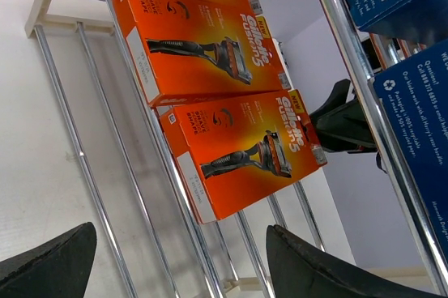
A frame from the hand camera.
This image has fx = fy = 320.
The lateral correction needed for the metal rail at pixel [402, 173] is to the right.
Measured from the fingertips, the orange box at pixel [198, 51] is 203 mm away.
Straight-line range from the fingertips to the shelf bar at pixel [47, 55]: 385 mm.
To be level with the metal rail at pixel [402, 173], the gripper must still advance 18 mm.
